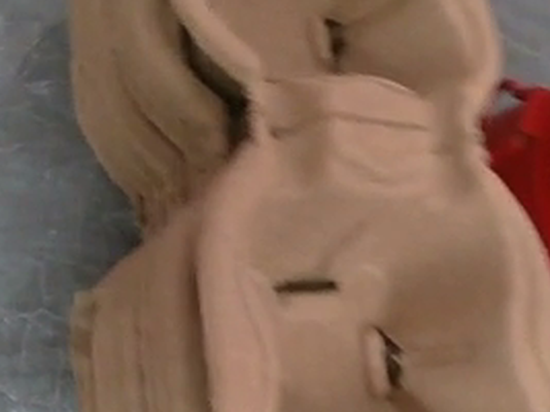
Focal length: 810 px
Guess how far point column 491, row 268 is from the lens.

The camera is separated from point column 491, row 268 by 21.7cm.

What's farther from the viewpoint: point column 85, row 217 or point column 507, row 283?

In terms of distance to the camera, between point column 85, row 217 and point column 507, row 283 the larger belongs to point column 85, row 217.

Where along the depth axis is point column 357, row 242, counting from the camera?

Looking through the camera, point column 357, row 242 is about 22.5cm away.

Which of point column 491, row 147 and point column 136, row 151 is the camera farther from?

From the camera's viewpoint, the farther of point column 491, row 147 and point column 136, row 151 is point column 491, row 147.

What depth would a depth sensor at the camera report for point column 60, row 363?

Relative to the camera, point column 60, row 363 sits at a depth of 27.2cm.

